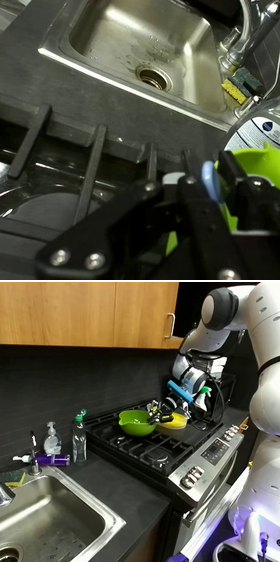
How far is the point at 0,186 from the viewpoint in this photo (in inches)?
11.29

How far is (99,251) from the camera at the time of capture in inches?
3.40

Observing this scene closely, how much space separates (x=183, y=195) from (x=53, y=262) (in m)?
0.054

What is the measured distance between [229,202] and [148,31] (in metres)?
0.879

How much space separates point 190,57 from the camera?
925mm

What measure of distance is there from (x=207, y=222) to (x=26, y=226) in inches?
6.24

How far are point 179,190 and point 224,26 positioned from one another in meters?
0.917

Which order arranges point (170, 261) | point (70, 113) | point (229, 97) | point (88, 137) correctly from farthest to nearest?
1. point (229, 97)
2. point (70, 113)
3. point (88, 137)
4. point (170, 261)

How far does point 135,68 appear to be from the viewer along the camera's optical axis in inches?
31.28

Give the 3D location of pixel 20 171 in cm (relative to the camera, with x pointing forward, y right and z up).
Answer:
(23.4, -9.5, -2.5)

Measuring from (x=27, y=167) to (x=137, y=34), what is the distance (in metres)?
0.713

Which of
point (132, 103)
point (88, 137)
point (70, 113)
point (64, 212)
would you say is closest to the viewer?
point (64, 212)

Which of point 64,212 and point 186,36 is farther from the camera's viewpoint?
point 186,36

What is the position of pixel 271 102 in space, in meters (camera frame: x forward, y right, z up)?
(0.402, 0.191, 0.055)

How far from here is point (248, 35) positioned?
2.280 ft

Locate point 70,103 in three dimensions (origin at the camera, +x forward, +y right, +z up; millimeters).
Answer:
(433, -104, 55)

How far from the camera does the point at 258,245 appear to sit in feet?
0.290

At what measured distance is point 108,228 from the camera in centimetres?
9.4

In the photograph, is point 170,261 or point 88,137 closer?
point 170,261

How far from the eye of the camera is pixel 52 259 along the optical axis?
8.2cm

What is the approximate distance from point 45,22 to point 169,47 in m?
0.501

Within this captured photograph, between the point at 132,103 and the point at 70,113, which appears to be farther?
the point at 132,103

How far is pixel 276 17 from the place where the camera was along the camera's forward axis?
0.642m
